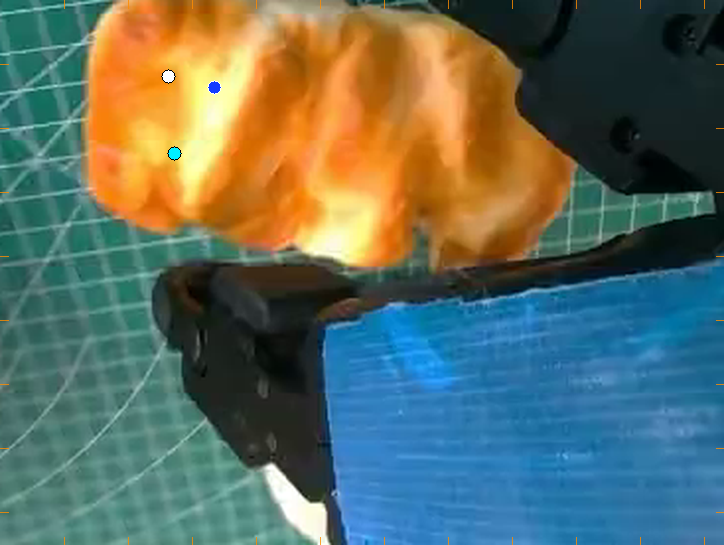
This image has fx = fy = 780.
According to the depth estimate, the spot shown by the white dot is 5.2 in from the camera.
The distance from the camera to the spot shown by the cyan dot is 5.4 in.
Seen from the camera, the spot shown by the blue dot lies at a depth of 5.2 in.
